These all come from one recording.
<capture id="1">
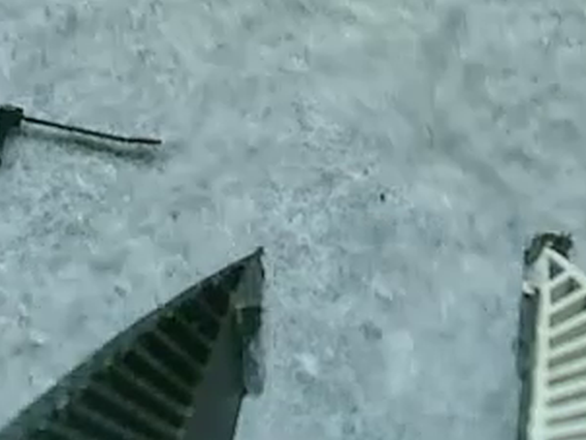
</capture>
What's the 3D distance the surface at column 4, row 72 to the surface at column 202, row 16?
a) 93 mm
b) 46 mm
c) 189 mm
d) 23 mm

b)

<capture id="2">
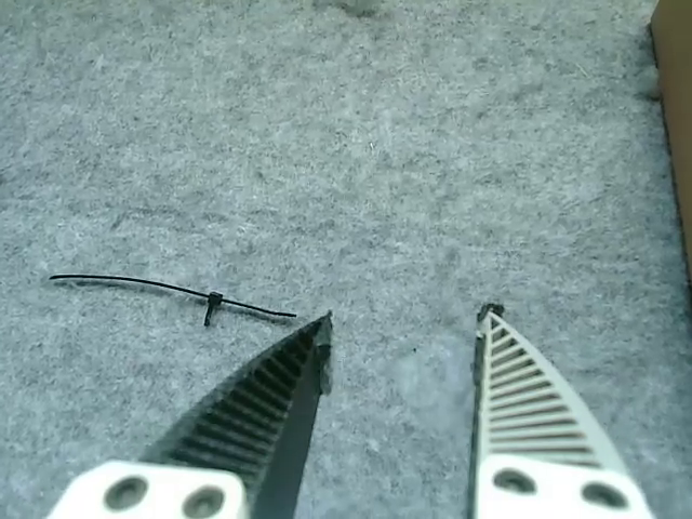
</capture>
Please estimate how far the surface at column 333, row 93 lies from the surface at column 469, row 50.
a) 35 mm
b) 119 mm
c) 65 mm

c)

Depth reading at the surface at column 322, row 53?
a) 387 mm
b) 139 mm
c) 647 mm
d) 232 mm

d)

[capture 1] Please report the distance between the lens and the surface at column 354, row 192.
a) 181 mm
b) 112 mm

a)

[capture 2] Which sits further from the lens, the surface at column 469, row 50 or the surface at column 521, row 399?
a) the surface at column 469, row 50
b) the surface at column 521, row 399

a)

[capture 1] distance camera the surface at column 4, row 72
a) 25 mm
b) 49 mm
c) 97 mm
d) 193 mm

d)

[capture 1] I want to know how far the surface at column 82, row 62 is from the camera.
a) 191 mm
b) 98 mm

a)

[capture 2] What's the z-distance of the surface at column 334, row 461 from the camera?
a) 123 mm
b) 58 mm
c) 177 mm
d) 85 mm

c)

